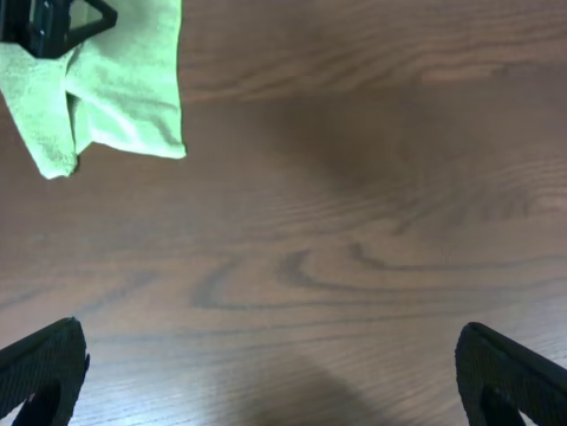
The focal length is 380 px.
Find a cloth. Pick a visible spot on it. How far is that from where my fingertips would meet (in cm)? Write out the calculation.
Where the fingertips would meet: at (266, 352), depth ≈ 9.5 cm
Cloth: at (90, 96), depth ≈ 39.8 cm
Forward = object depth − fingertip depth = 39.8 − 9.5 = 30.3 cm
Right of the fingertips ≈ -18.4 cm
Down from the fingertips ≈ -15.4 cm
Total distance = √(forward² + right² + down²) = √(30.3² + (-18.4)² + (-15.4)²) = 38.6 cm
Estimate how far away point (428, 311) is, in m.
0.407
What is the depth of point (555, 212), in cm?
44.9
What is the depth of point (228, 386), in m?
0.371
